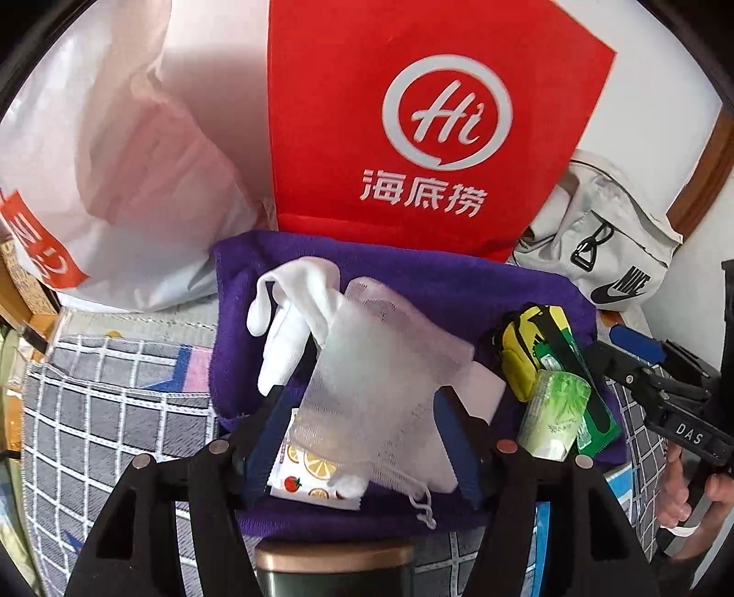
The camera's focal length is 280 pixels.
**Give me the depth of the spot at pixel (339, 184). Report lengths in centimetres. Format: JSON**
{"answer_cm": 18.7}

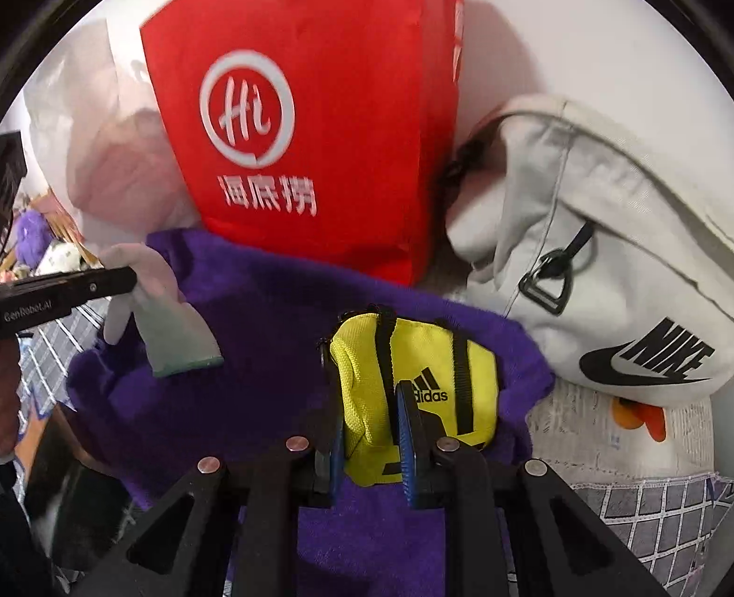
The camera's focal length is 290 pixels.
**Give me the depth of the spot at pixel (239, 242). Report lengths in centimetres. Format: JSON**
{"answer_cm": 25.2}

